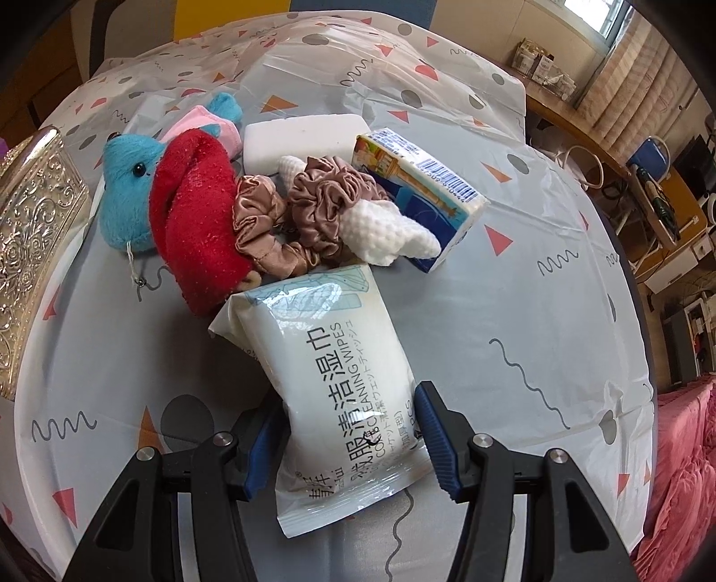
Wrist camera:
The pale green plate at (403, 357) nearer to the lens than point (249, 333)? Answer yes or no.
I can't find the pale green plate in this picture.
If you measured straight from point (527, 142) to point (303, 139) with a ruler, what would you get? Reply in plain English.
Approximately 78.9 cm.
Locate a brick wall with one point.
I can't spot any brick wall.
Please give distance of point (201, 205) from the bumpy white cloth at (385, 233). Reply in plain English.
It's about 7.7 cm.
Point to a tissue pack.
(416, 188)
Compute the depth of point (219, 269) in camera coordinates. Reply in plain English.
Roughly 9.6 cm.
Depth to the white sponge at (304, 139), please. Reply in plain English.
It's 16.8 cm away.
